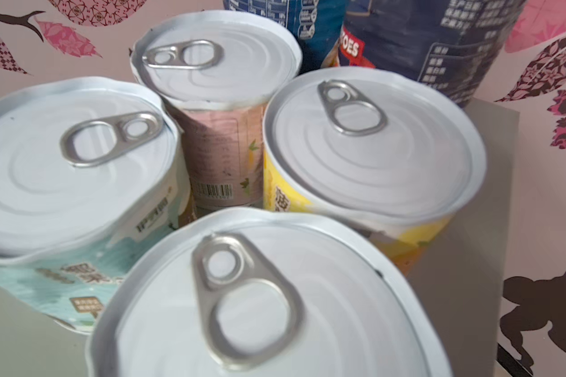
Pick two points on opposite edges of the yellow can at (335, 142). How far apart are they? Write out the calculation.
True span ≈ 7.1 cm
Opposite edges: (265, 111), (467, 202)
Span in pixels = √((467 − 265)² + (202 − 111)²) = 222 px
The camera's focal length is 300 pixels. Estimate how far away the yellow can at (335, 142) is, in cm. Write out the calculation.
Distance from the camera = focal length × true span / span in pixels = 300 × 7.1 / 222 = 9.6 cm
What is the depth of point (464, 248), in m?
0.151
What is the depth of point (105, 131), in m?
0.105
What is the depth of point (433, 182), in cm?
9.5
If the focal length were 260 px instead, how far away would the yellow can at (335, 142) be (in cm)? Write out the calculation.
Distance from the camera = focal length × true span / span in pixels = 260 × 7.1 / 222 = 8.3 cm
